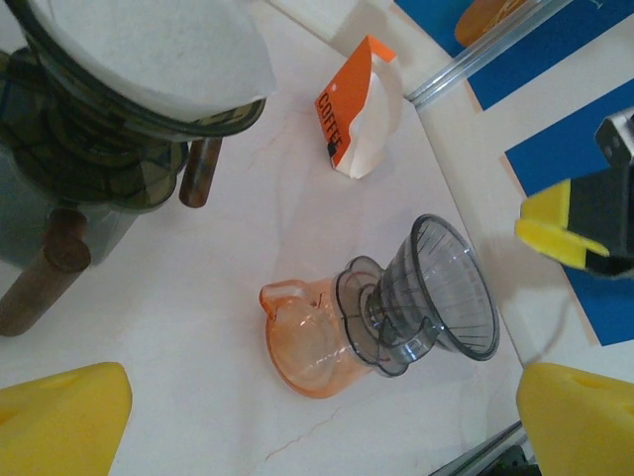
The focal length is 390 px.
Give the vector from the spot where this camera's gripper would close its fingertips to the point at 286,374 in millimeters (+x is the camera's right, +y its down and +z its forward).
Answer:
(-27, 81, 235)

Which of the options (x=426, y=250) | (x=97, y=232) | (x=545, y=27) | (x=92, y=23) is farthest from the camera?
(x=545, y=27)

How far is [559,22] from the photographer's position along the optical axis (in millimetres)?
795

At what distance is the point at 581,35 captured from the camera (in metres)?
0.766

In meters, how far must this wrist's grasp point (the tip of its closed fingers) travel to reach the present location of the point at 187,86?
0.114

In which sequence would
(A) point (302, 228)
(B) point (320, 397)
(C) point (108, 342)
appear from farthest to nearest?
(A) point (302, 228) > (B) point (320, 397) > (C) point (108, 342)

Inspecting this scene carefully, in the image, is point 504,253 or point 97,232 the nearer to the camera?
point 97,232

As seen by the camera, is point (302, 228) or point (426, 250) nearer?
point (426, 250)

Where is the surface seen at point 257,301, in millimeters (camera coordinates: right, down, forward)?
(-54, 58, 350)

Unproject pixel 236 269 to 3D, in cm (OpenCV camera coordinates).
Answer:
(-7.3, 2.8, 35.0)

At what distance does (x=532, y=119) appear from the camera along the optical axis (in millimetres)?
811

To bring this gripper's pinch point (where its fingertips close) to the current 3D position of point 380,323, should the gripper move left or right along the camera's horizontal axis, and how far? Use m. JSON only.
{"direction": "right", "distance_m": 0.044}

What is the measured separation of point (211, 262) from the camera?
335mm

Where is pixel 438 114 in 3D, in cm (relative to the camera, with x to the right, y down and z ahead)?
(29.9, -30.4, 96.0)

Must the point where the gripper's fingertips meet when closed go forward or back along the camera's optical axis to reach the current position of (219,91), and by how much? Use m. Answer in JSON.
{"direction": "forward", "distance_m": 0.061}

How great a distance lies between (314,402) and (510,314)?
0.605 meters

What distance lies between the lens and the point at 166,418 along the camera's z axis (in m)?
0.255

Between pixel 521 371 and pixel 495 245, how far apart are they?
0.859ft

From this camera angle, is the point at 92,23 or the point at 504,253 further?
the point at 504,253

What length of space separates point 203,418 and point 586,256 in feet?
1.082

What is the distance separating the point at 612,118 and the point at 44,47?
1.211 feet

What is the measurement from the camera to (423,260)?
0.297 m

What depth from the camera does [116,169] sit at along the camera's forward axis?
0.197m

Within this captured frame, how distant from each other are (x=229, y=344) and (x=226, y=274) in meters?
0.062

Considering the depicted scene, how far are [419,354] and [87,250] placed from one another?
182 mm

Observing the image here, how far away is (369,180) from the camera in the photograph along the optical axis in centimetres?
60.7

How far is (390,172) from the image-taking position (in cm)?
68.4
